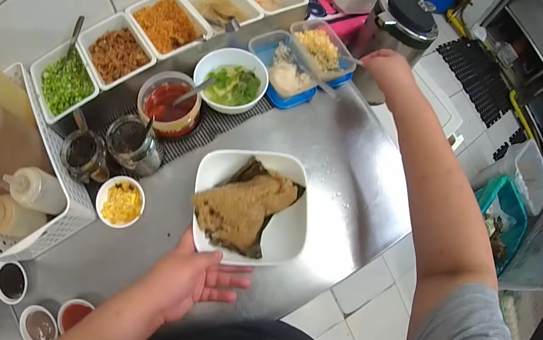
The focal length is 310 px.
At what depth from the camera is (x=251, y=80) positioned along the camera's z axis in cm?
48.0

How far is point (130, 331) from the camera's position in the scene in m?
0.269

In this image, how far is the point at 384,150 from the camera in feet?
1.630

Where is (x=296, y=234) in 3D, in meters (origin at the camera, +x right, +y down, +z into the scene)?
(0.034, 0.082, 0.403)

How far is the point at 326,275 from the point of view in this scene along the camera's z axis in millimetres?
438

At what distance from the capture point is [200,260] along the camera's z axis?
0.334 meters

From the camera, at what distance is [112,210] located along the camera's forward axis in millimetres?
390

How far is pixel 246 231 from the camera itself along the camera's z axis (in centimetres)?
38.2

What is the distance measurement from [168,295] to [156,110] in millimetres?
270

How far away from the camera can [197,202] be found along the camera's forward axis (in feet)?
1.251

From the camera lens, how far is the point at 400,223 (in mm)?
468

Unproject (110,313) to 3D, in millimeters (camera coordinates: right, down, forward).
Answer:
(-166, 150, 270)

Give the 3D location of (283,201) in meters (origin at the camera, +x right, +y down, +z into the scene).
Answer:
(0.016, 0.039, 0.393)
